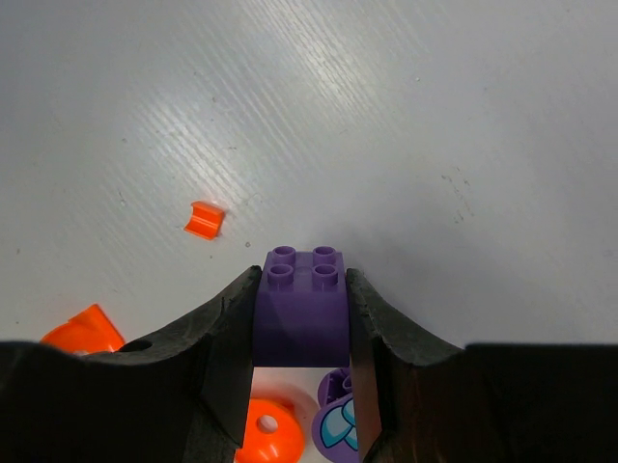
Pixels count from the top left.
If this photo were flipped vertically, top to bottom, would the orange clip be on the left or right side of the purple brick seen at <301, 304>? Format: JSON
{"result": "left"}
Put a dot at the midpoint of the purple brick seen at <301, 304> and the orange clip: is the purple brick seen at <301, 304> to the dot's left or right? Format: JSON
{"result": "right"}
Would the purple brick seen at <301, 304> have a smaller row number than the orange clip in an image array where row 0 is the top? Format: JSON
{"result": "no"}
